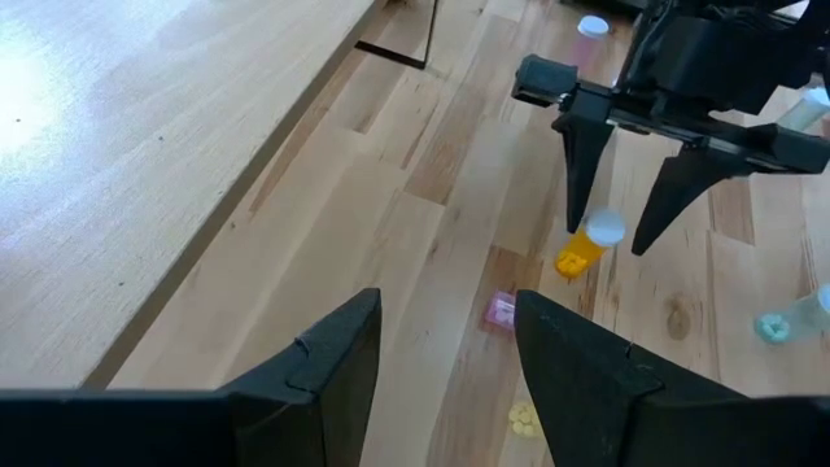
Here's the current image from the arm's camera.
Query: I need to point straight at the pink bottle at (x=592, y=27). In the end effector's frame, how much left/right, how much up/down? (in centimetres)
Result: right: 15.6 centimetres, then up: 10.8 centimetres
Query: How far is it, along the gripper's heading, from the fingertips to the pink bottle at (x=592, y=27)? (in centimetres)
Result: 34.9 centimetres
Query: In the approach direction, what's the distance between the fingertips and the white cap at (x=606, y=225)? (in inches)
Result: 6.7 inches
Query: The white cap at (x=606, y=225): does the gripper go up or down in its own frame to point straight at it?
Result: down
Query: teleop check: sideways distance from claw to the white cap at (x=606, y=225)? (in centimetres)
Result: right: 11.6 centimetres
